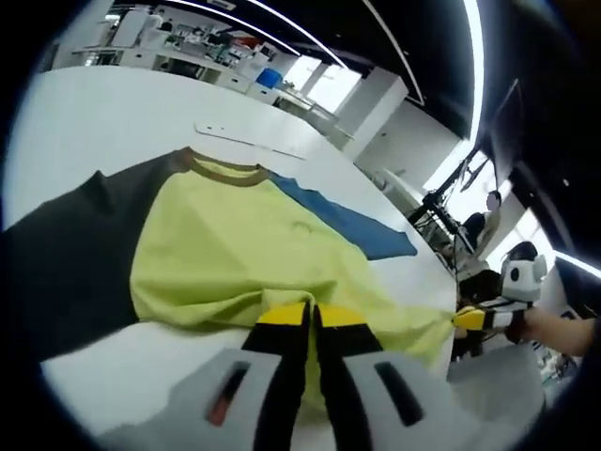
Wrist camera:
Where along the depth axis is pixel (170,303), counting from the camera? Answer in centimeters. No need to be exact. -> It's roughly 10cm from the lens.
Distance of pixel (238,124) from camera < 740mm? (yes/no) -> yes
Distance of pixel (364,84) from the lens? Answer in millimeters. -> 3759mm, roughly.
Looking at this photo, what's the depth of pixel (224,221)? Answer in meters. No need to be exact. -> It's about 0.19m away.
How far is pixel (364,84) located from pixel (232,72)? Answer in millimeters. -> ~3426mm
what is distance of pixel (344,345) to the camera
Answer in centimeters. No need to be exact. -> Maybe 7cm.
